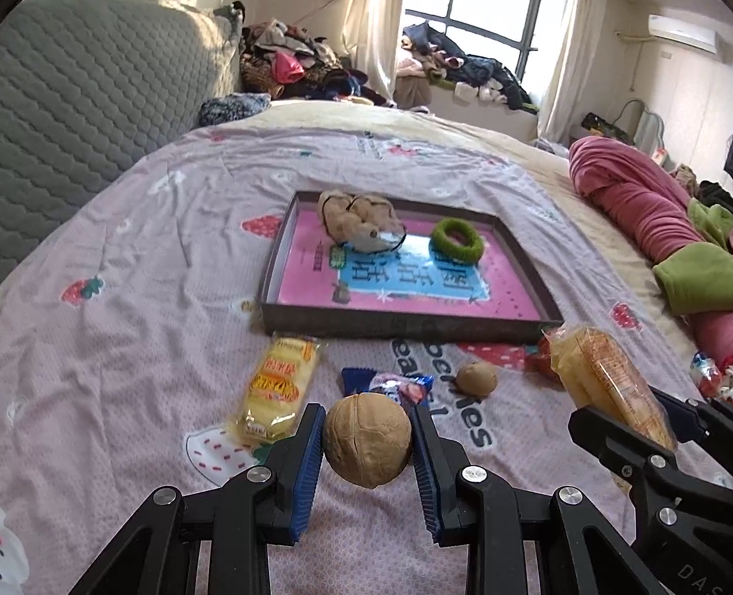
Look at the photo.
1. From the camera, how far is the dark-rimmed tray located at (406, 328)? In m, please.
0.285 m
2. Estimate the real-world distance between the spot at (380, 102) and the spot at (229, 578). In m, please.
2.352 m
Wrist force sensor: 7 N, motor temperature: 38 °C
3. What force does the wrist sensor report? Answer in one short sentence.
The wrist sensor reports a force of 7 N.
4. Not the pixel distance, the real one: how far is the dark-rimmed tray located at (406, 328) from the yellow snack pack located at (279, 384)? In m, please.
0.127 m
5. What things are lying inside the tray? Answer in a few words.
A beige crumpled fabric item, a green ring
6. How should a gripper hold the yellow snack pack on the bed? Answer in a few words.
Gently, without crushing it
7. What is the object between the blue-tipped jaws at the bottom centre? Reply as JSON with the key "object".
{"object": "walnut"}
8. Length of the straight line joining the beige scrunchie located at (356, 217) and the walnut located at (368, 440)? In m, please.
0.294 m
